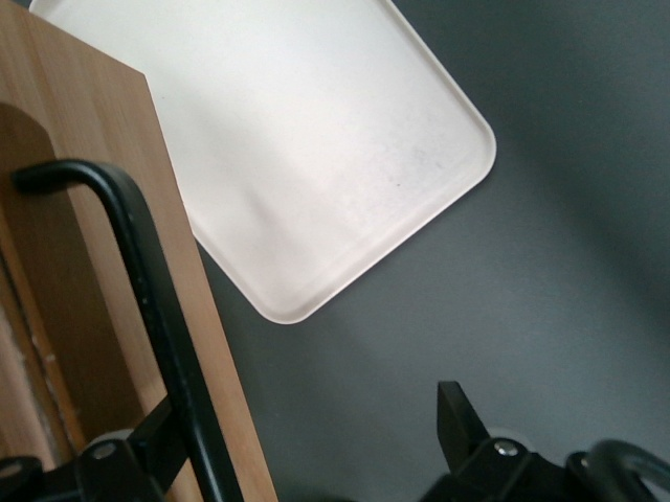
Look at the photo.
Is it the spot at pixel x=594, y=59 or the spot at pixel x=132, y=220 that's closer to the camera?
That would be the spot at pixel x=132, y=220.

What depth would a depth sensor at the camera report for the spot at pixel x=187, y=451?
Around 0.119 m.

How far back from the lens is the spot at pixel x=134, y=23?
About 0.366 m.

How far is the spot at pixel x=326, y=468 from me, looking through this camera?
The depth is 0.425 m.

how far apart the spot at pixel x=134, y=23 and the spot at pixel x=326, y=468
0.476 m or so.

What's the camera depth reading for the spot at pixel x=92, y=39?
Maybe 0.372 m.

